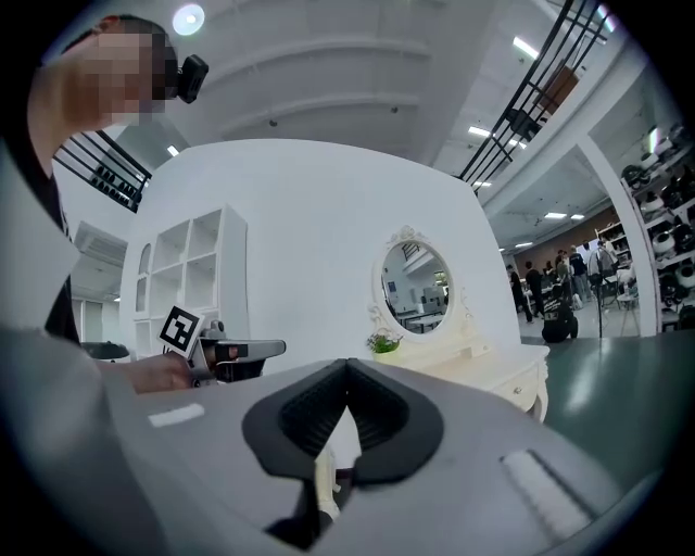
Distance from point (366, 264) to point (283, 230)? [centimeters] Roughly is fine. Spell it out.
Fifty-nine centimetres.
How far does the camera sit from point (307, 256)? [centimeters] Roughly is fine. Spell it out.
One hundred centimetres.
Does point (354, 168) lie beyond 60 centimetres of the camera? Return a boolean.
True
